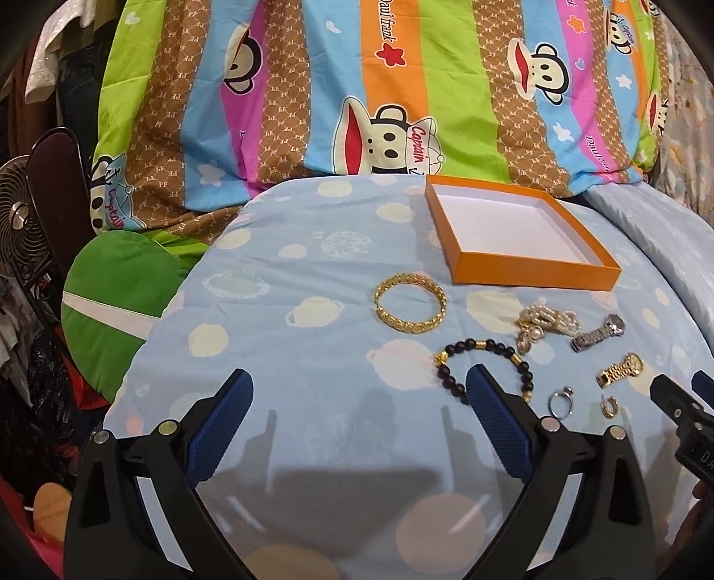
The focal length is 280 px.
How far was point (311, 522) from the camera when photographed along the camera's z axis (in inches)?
3.94

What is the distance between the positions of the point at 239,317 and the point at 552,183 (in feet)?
1.905

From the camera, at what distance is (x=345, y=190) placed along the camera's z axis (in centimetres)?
38.4

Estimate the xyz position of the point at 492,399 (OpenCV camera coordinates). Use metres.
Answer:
(0.049, 0.040, 0.086)

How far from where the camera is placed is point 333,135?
47.1 centimetres

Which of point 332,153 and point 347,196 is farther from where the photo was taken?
point 332,153

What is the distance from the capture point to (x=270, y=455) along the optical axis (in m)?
0.128

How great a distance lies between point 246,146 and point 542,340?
610 millimetres

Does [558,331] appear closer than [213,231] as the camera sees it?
Yes

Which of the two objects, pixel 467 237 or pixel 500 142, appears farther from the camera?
pixel 500 142

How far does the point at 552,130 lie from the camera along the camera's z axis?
1.444ft

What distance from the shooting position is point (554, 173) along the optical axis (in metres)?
0.414

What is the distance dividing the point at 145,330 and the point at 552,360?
1.648ft

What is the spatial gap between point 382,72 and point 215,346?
1.829 feet

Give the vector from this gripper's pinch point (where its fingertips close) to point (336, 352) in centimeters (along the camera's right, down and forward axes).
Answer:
(-1.4, 0.7, 5.3)

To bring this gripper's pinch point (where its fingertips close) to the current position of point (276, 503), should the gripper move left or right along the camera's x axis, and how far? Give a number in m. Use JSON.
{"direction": "left", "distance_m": 0.041}

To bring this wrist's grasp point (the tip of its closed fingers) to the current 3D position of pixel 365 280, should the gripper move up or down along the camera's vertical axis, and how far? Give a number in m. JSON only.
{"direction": "up", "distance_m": 0.043}

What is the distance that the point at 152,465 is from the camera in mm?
46

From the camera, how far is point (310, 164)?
0.482 meters

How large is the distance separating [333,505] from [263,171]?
0.563m

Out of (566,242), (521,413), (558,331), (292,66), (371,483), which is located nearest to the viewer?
(521,413)

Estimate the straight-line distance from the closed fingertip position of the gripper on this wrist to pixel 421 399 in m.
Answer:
0.056

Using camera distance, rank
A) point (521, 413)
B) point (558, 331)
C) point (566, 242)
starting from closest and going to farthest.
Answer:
1. point (521, 413)
2. point (558, 331)
3. point (566, 242)

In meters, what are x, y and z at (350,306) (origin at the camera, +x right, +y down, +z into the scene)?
(-0.005, 0.013, 0.216)

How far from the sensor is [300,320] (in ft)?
0.674

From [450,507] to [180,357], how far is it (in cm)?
20.8

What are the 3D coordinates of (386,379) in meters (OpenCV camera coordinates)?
(0.019, 0.056, 0.166)
